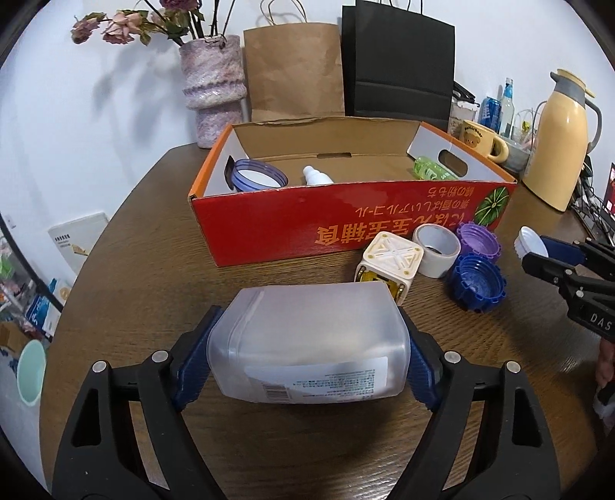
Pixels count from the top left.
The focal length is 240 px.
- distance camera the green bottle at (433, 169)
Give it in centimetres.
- 28.0 centimeters
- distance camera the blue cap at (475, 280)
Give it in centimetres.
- 16.7 centimeters
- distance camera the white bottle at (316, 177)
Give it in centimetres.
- 25.4 centimeters
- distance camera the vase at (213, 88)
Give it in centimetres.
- 34.3 centimeters
